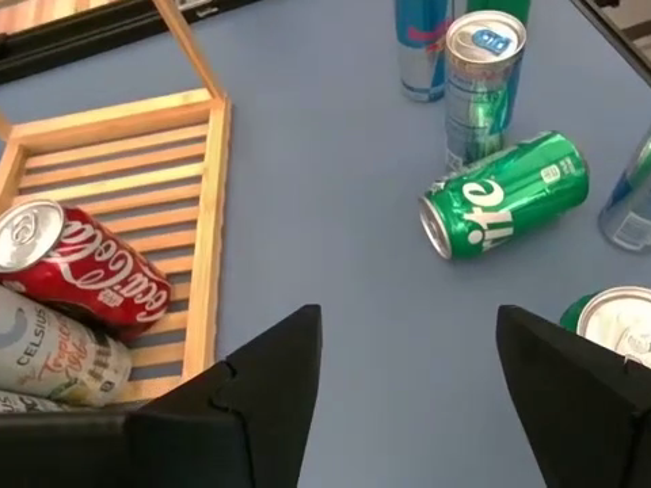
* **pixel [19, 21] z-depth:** 66 centimeters
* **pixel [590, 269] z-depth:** 33 centimeters
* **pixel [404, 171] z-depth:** 41 centimeters
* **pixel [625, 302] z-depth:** 19 centimeters
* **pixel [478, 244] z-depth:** 32 centimeters
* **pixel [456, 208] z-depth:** 31 centimeters
